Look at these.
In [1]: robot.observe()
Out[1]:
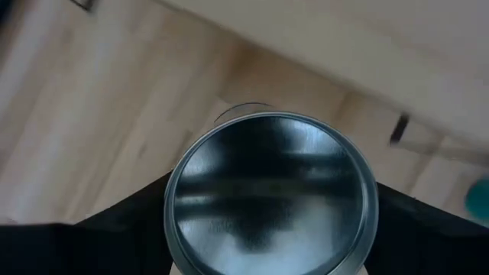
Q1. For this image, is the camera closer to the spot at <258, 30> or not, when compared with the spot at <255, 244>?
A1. no

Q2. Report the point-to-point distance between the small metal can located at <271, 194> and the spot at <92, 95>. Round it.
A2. around 29 centimeters

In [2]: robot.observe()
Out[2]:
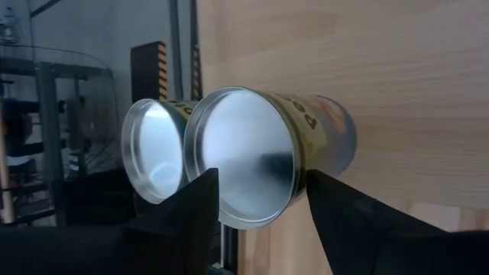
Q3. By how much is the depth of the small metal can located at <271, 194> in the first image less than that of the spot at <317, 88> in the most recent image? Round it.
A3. 10 centimeters

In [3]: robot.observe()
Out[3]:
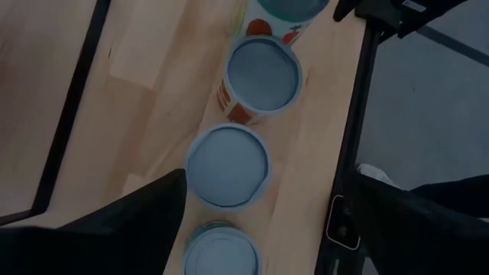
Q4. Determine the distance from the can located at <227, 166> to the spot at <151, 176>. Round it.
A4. around 8 centimeters

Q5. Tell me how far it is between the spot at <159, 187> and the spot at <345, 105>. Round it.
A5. around 25 centimeters

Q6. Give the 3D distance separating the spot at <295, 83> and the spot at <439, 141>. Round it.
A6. around 157 centimeters

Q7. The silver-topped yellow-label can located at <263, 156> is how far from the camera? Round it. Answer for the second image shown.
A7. around 11 centimeters

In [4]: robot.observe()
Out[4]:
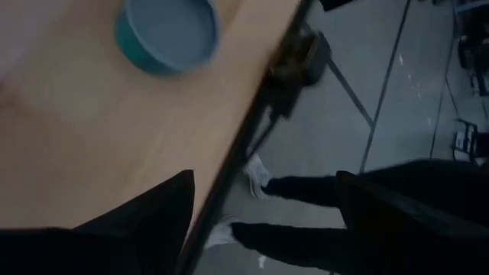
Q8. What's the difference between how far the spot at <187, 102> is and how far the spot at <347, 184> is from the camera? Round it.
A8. around 11 centimeters

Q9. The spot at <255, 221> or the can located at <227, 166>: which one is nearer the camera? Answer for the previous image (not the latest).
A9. the can located at <227, 166>

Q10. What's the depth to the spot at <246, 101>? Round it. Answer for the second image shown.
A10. around 11 centimeters

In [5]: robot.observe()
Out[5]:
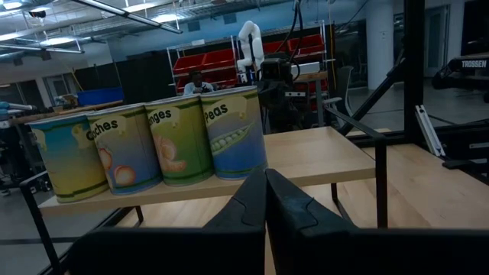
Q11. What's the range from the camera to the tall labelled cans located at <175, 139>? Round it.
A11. around 27 centimeters

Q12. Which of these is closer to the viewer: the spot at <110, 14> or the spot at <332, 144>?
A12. the spot at <332, 144>

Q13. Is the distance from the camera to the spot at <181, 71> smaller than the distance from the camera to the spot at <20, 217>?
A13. no

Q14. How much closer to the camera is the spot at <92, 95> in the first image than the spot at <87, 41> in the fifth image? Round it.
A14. 396 centimeters

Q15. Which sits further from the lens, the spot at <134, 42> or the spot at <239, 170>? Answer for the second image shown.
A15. the spot at <134, 42>

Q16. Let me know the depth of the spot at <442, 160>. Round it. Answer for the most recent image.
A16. around 55 centimeters

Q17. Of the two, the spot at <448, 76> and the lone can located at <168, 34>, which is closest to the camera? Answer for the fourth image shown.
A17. the lone can located at <168, 34>

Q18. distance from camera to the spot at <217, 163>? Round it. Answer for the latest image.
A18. around 29 centimeters

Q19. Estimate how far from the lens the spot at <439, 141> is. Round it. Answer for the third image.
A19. around 138 centimeters

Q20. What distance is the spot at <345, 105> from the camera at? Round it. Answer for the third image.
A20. around 28 centimeters

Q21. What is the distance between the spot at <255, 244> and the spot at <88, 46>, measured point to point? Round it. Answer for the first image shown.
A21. around 31 centimeters

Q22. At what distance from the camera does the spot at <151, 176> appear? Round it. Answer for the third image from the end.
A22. around 22 centimeters

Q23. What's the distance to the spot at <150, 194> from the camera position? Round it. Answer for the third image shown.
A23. around 8 centimeters

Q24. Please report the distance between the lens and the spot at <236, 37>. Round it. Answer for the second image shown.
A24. around 23 centimeters

